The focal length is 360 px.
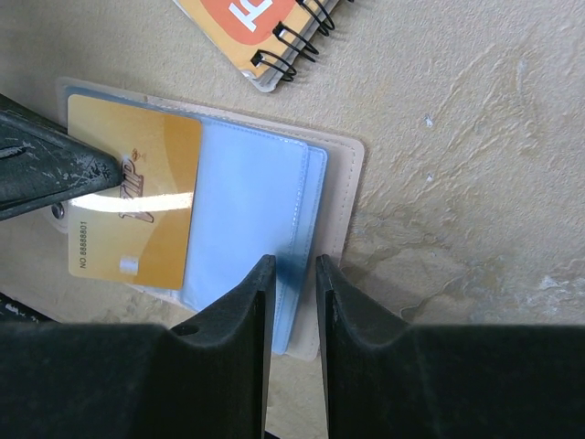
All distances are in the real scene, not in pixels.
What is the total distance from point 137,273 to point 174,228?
3.2 cm

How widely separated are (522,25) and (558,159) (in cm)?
4.3

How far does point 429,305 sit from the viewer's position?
0.144m

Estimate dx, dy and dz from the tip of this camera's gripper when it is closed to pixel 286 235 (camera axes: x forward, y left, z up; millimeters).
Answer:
(0, 4, 11)

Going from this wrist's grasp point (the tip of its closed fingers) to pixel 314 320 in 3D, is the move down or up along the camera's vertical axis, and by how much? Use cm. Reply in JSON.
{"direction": "down", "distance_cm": 2.9}

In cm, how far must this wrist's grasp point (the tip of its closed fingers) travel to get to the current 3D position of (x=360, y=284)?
2.9

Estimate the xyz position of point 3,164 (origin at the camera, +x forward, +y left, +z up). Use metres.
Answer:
(0.138, 0.115, 0.023)

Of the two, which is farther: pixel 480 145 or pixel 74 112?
pixel 74 112

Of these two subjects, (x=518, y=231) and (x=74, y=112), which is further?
(x=74, y=112)

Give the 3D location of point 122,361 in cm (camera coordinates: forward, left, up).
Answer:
(3.2, 1.6, -1.3)

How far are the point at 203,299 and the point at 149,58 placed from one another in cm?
11.6

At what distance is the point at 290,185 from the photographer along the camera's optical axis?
0.143 m

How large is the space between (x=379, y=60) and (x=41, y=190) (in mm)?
141

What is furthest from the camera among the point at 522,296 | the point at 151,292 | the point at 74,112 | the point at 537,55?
the point at 151,292

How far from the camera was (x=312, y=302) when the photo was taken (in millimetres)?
162

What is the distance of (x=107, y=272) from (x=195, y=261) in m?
0.044

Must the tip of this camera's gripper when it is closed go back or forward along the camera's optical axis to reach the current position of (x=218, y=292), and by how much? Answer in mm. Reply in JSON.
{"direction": "forward", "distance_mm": 25}

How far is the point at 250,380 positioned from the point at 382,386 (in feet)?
0.112

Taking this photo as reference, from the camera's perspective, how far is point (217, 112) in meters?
0.154

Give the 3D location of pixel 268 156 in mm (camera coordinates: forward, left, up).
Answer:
(144, 12, 27)

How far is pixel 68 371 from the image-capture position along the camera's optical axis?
0.105ft

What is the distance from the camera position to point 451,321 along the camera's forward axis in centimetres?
14.2

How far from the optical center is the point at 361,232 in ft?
0.478

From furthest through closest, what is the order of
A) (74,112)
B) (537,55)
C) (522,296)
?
(74,112), (522,296), (537,55)

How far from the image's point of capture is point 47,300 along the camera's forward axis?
0.243m

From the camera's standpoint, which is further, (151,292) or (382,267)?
(151,292)

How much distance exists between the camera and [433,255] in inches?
5.42
